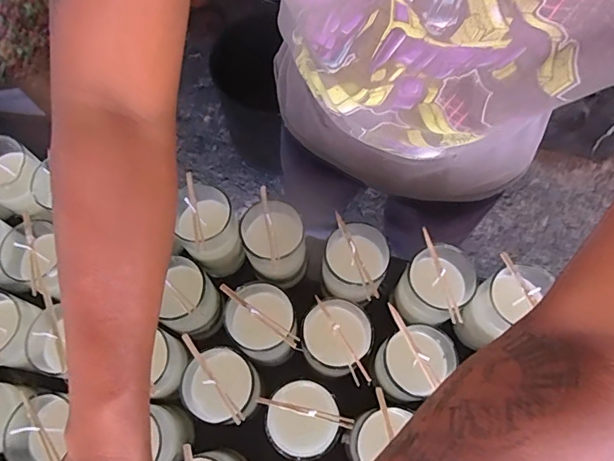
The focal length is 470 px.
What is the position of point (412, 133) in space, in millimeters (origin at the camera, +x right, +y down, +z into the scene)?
(89, -82, 404)

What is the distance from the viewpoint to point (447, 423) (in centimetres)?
26.2

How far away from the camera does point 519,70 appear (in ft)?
0.94

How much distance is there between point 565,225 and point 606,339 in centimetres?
125.7

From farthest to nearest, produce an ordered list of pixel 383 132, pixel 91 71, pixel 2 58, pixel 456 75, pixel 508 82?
pixel 2 58 > pixel 383 132 > pixel 456 75 > pixel 508 82 > pixel 91 71

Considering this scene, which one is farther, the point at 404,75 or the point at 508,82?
the point at 404,75

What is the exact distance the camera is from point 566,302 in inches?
9.78

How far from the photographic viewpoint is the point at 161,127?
0.31m

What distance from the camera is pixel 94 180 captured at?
28.9cm

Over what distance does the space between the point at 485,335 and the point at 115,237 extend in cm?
38.3

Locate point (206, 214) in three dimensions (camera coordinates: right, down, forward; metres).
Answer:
(-0.110, -0.017, 0.512)

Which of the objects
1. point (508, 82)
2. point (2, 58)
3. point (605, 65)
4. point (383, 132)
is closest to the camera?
point (605, 65)

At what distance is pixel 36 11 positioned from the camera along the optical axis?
1.40m

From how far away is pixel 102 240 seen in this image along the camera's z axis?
0.959ft

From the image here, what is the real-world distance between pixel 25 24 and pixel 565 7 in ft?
5.13

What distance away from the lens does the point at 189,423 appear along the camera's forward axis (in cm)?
51.2

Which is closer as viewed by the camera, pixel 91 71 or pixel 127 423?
pixel 91 71

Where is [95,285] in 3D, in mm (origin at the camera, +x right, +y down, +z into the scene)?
(-133, 35, 294)

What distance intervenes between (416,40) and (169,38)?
6.48 inches

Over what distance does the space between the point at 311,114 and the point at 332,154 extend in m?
0.06

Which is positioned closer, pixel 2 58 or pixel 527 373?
pixel 527 373

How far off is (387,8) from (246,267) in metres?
0.37

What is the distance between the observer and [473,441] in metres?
0.25
